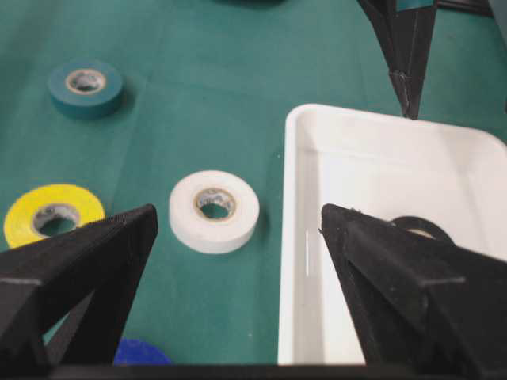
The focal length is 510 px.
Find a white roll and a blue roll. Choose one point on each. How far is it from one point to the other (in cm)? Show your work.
White roll: pixel (207, 235), depth: about 41.5 cm
Blue roll: pixel (85, 86), depth: about 51.8 cm
Gap in the image plane: about 19.4 cm
Depth gap = 51.8 - 41.5 = 10.3 cm
Distance = sqrt(gap in the image plane^2 + depth gap^2) = sqrt(19.4^2 + 10.3^2) = 22.0 cm
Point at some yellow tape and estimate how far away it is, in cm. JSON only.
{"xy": [43, 203], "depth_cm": 41.0}
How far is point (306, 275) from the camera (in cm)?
42.2
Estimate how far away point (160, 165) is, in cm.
47.7
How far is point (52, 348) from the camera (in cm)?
11.7
